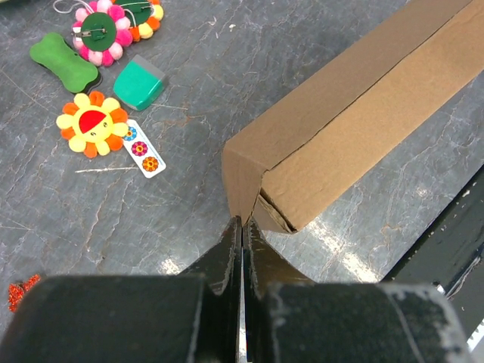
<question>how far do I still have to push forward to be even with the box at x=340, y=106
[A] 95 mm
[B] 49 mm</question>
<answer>B</answer>
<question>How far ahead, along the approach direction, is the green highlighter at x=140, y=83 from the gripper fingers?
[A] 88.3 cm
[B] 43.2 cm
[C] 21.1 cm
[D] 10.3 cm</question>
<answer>C</answer>
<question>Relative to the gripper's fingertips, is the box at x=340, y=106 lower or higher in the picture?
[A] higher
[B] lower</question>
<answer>A</answer>
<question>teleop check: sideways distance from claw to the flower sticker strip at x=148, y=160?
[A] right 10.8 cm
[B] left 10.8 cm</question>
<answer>B</answer>
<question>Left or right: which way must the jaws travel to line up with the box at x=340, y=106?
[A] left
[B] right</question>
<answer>B</answer>
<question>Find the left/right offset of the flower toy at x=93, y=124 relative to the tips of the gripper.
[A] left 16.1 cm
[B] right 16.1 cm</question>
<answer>A</answer>
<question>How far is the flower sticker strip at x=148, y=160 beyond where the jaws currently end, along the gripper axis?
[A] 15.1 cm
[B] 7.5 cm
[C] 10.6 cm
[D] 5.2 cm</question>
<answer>A</answer>
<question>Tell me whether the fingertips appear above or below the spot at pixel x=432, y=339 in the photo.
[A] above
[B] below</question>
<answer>A</answer>
